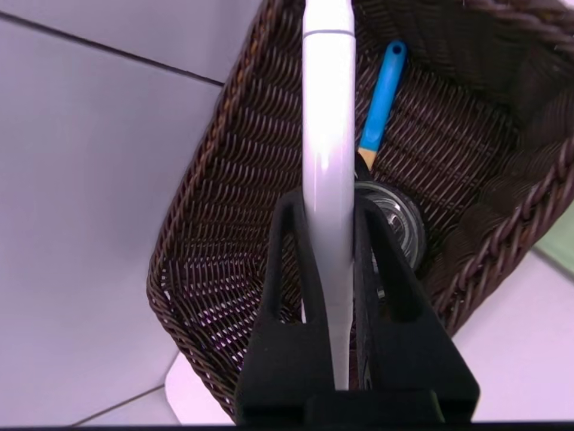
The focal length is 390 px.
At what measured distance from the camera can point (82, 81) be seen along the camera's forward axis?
8.28 inches

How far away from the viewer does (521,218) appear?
16.4 centimetres

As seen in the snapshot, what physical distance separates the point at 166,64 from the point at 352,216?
0.524 feet

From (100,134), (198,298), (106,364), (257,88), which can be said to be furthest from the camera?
(106,364)

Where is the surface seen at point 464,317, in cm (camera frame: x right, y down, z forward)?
(8.4, 4.8, 17.8)

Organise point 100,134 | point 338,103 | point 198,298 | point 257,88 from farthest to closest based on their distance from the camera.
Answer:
point 198,298 → point 257,88 → point 100,134 → point 338,103

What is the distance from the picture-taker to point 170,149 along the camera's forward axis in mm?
279

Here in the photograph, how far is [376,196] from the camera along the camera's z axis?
241 mm

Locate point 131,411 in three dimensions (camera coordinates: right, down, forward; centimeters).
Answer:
(-18.6, 23.5, 46.4)

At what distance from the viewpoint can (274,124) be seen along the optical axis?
0.945 feet

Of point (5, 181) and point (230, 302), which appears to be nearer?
point (5, 181)

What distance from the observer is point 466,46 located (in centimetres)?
20.8

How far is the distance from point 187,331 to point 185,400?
23.7cm

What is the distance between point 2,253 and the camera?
245mm

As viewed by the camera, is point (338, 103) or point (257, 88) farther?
point (257, 88)

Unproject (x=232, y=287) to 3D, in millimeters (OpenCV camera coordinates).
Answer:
(-49, 65, 351)

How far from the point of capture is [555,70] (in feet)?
0.550

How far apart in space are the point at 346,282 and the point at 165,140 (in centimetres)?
17.9

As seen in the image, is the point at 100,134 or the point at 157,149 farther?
the point at 157,149

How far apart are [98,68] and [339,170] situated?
0.502ft

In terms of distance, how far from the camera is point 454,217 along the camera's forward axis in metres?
0.263

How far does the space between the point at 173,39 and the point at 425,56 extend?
6.36 inches

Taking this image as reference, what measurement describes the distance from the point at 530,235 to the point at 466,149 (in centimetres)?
11.2
